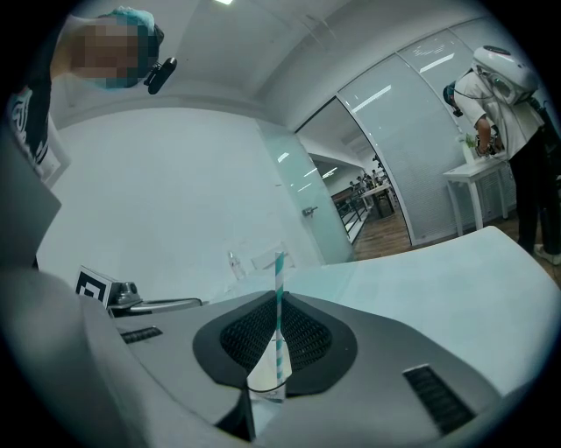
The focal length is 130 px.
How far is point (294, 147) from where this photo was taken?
1.731m

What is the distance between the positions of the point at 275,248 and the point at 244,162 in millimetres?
857

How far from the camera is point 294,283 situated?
48.9cm

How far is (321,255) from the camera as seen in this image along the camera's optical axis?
1324mm

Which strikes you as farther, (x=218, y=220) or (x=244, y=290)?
(x=218, y=220)

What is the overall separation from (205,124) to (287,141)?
1.072 meters

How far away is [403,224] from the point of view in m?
1.982

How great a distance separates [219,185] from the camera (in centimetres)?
95.8

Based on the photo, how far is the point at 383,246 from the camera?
69.13 inches

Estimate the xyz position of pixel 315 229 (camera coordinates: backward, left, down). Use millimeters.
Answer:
(-1377, -358, 67)

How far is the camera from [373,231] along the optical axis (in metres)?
2.484

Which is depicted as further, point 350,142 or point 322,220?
point 350,142

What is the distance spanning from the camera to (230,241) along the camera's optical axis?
2.924 feet

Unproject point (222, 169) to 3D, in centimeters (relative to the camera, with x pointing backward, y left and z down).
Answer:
(-100.9, 49.4, -45.3)

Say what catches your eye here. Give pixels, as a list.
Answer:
- upright teal-and-white striped straw [279, 279]
- paper wrapper [267, 375]

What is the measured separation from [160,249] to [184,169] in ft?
1.936

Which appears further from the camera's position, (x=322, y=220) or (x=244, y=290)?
(x=322, y=220)

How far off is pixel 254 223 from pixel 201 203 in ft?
1.419
